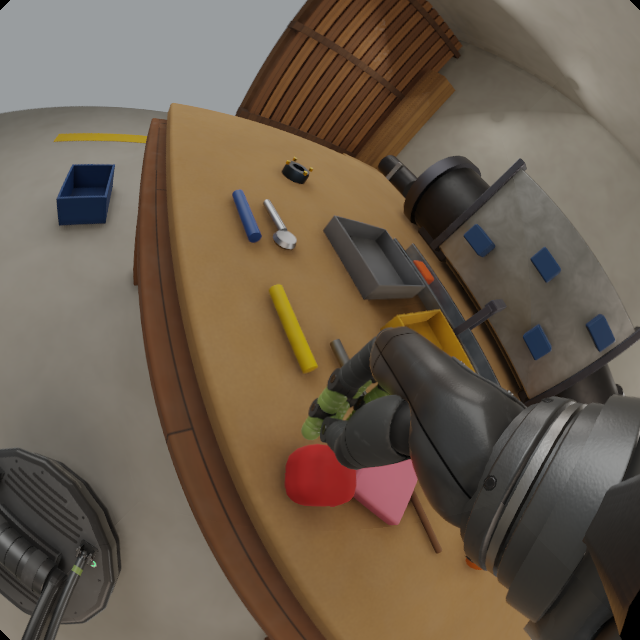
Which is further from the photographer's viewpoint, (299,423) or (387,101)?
(387,101)

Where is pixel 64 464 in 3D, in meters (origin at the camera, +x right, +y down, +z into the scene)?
(-0.789, 0.446, 0.469)

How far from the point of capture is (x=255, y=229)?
38.7 cm

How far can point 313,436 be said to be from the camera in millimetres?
169

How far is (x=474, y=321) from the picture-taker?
49.3 cm

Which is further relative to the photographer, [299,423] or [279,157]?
[279,157]

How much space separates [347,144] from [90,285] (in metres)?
3.62

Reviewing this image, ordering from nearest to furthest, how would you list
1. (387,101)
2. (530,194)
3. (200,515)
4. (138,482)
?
1. (200,515)
2. (530,194)
3. (138,482)
4. (387,101)

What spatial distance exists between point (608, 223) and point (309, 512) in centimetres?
333.7

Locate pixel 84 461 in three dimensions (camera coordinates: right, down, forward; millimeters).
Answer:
(-803, 482, 571)

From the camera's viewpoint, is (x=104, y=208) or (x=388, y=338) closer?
(x=388, y=338)

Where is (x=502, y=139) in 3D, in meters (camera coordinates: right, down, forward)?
(2.136, -2.113, 2.123)

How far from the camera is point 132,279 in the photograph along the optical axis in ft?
3.43

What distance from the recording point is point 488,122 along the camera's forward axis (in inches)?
85.89

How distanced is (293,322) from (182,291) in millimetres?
145

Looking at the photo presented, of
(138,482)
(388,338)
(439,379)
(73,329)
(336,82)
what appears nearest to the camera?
(439,379)

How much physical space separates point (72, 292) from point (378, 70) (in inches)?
147.61

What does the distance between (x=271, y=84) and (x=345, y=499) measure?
3.34m

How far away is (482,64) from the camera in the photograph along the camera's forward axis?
1.92 meters

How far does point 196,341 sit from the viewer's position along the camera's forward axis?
26.9cm

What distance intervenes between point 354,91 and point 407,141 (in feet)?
3.43

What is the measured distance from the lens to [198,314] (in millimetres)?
283

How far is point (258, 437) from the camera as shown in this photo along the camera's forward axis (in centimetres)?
24.5
